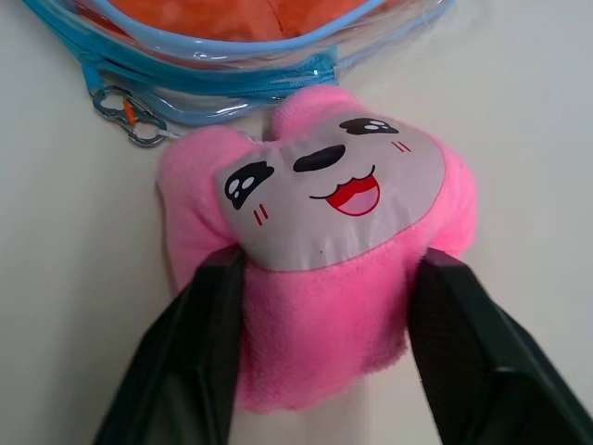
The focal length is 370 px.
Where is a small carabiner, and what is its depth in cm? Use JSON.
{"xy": [134, 113], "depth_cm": 15.2}
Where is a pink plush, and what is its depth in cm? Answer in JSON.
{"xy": [334, 208], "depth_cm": 8.2}
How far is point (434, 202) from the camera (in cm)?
8.6
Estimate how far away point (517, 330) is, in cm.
6.5
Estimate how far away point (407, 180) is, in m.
0.087
